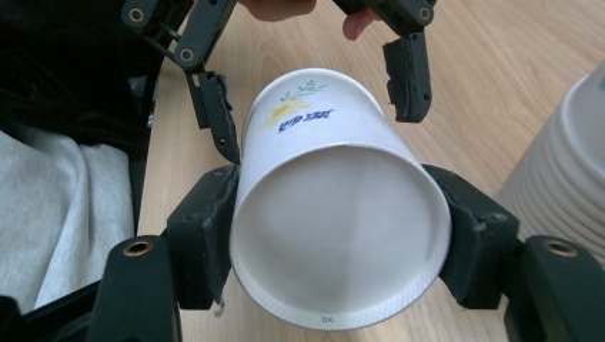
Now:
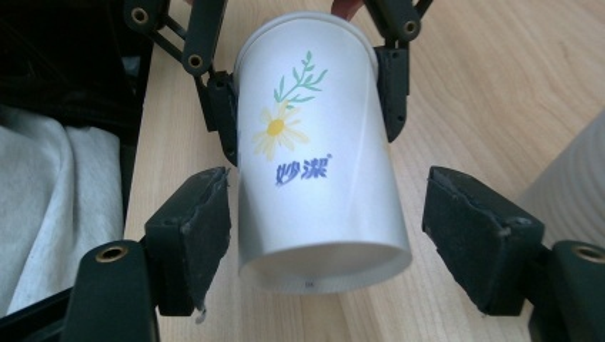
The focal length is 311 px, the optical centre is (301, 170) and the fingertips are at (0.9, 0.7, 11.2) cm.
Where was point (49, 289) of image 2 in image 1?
[70, 290]
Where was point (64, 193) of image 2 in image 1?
[81, 203]
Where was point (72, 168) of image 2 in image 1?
[87, 182]
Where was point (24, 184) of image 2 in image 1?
[43, 196]
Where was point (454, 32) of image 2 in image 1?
[436, 52]
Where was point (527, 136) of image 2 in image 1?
[501, 144]
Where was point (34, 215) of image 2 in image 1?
[53, 224]
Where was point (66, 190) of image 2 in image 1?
[83, 201]
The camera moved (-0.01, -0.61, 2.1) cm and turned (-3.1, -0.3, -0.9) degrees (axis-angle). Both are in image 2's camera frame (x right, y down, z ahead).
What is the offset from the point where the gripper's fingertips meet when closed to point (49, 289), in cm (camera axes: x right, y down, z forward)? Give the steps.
Same point in image 1: (70, 290)
Lens distortion: small
With the camera's turn undone = (70, 290) rotated by (3.1, 0.3, 0.9) degrees = (75, 267)
Shift in x = 75 - 49 = 26 px
Pixels from centre = 75 - 301 = -226 px
Depth = (focal length * move right - pixels from centre * move ahead) / shift = (311 * (-0.01) - (-226) * 2.1) / 26 = (-3.11 - (-474.6)) / 26 = 471.49 / 26 = 18.1 cm
Right of the camera: about -14.8 cm
Down from the camera: about 7.1 cm
Offset = (right, down, depth) - fingertips = (-14.8, 7.1, 18.1) - (0.9, 0.7, 11.2) = (-15.7, 6.4, 6.9) cm
Between the fingers? no
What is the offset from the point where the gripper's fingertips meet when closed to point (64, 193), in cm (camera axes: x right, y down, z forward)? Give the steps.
Same point in image 1: (81, 203)
Lens distortion: small
With the camera's turn undone = (81, 203) rotated by (3.1, 0.3, 0.9) degrees = (84, 183)
Shift in x = 84 - 64 = 20 px
Pixels from centre = 84 - 301 = -217 px
Depth = (focal length * move right - pixels from centre * move ahead) / shift = (311 * (-0.01) - (-217) * 2.1) / 20 = (-3.11 - (-455.7)) / 20 = 452.59 / 20 = 22.6 cm
Right of the camera: about -17.4 cm
Down from the camera: about 1.6 cm
Offset = (right, down, depth) - fingertips = (-17.4, 1.6, 22.6) - (0.9, 0.7, 11.2) = (-18.3, 0.9, 11.4) cm
Between the fingers? no
